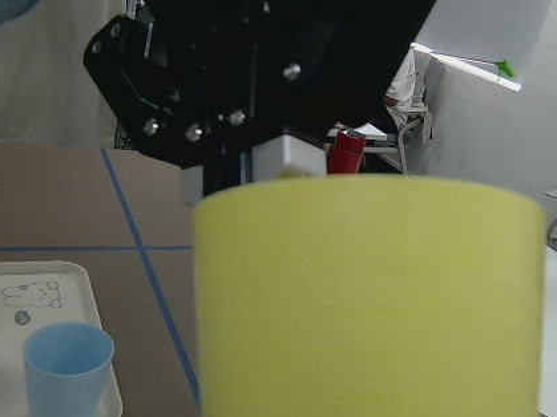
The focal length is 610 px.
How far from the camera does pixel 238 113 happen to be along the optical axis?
18.6 centimetres

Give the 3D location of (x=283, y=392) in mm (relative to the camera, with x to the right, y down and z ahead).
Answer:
(1, 33, 111)

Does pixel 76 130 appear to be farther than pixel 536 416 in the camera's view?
Yes

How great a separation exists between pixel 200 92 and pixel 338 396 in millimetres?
119

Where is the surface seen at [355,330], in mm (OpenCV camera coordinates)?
(13, 21, 107)

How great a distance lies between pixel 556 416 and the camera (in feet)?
3.036

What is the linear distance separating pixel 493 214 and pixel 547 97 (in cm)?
319.7

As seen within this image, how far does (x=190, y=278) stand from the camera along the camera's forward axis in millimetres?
871

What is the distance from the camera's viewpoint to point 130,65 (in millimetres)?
223

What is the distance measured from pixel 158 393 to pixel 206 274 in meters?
0.563

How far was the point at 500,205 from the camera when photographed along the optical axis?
11.7 centimetres

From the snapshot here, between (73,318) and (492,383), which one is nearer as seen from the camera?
(492,383)

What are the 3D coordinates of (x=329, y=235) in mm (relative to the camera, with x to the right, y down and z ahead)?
(9, 5, 111)

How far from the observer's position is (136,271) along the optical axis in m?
0.861

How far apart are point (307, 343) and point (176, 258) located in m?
0.819

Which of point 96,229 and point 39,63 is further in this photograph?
point 39,63

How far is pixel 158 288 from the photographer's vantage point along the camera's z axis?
831mm

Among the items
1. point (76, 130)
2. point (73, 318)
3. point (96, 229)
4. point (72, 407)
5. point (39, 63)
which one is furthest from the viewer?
point (76, 130)

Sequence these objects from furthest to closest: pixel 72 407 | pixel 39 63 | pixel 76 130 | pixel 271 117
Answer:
pixel 76 130, pixel 39 63, pixel 72 407, pixel 271 117

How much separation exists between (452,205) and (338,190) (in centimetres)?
2.1

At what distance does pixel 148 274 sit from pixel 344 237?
0.779m

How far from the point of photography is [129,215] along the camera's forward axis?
3.300 ft

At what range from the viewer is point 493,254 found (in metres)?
0.115
